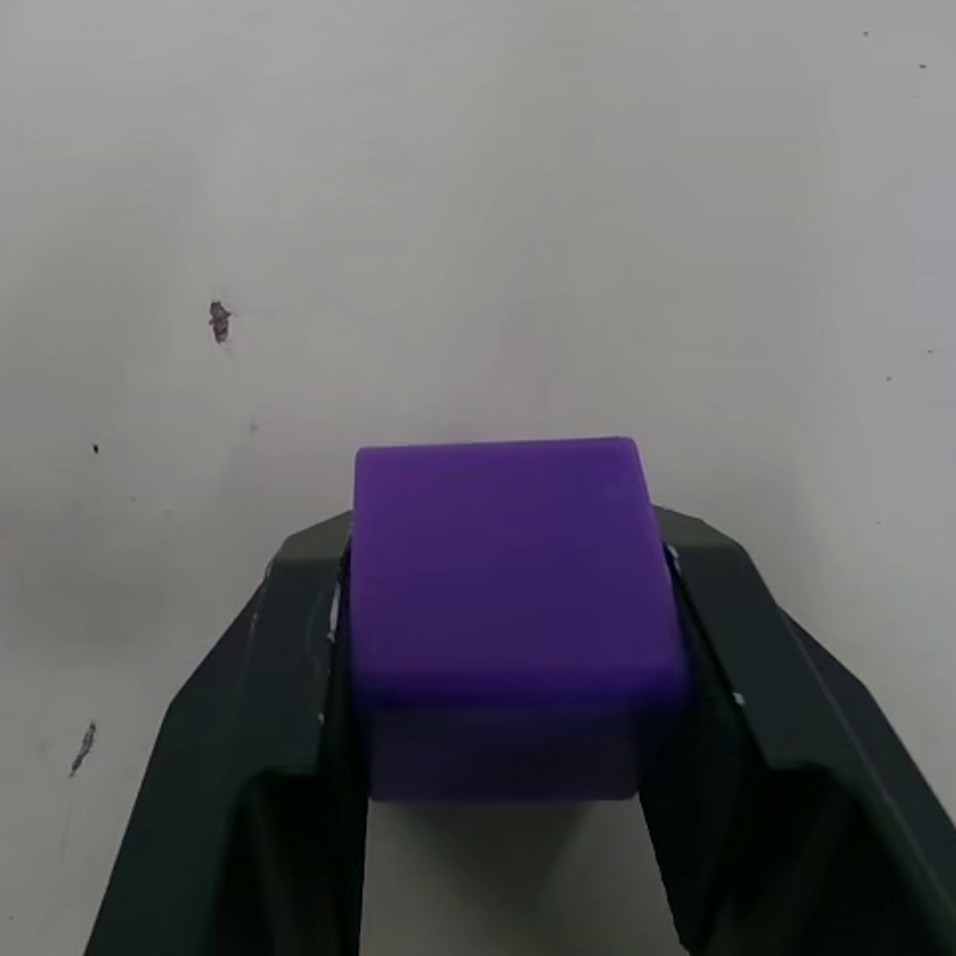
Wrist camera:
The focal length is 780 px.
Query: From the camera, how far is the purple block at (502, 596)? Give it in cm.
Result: ~6.9 cm
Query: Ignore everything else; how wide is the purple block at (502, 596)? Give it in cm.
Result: ~2.8 cm
